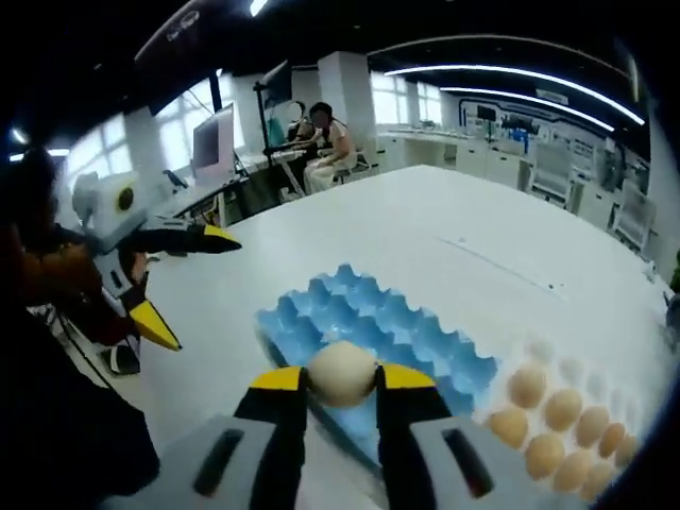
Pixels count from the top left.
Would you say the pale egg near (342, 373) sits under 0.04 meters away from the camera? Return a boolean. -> False
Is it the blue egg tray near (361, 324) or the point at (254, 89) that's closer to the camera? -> blue egg tray near (361, 324)
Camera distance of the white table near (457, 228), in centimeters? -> 43.2
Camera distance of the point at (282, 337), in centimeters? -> 22.3
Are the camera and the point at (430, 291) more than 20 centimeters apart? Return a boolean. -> True
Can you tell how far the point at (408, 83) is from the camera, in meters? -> 4.355
